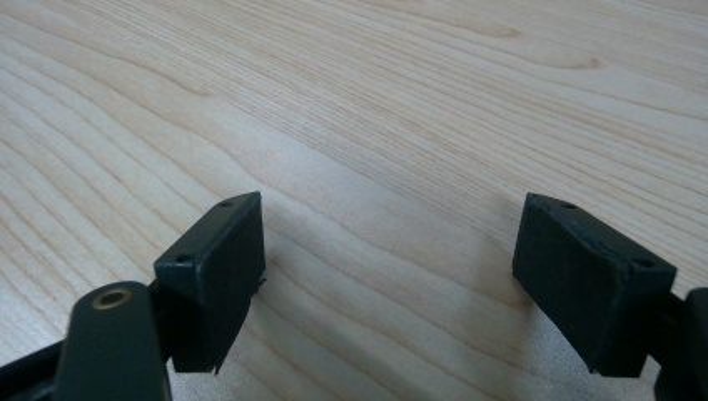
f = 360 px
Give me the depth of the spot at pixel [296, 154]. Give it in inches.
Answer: 4.8 in
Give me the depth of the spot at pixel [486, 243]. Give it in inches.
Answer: 4.2 in
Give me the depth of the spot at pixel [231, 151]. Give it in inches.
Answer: 4.8 in
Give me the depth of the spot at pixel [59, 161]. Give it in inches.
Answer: 4.8 in
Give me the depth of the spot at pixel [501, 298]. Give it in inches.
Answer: 3.9 in
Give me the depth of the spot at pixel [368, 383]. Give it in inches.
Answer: 3.5 in
